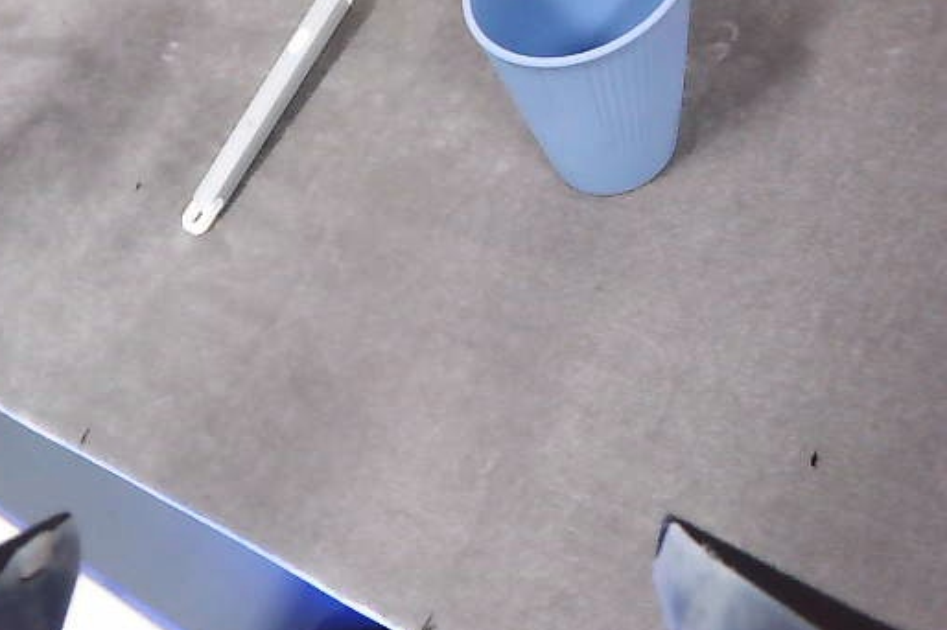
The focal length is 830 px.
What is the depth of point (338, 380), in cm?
40.2
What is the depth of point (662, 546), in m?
0.133
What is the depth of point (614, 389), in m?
0.349
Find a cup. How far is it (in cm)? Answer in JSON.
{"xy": [575, 17], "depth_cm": 35.8}
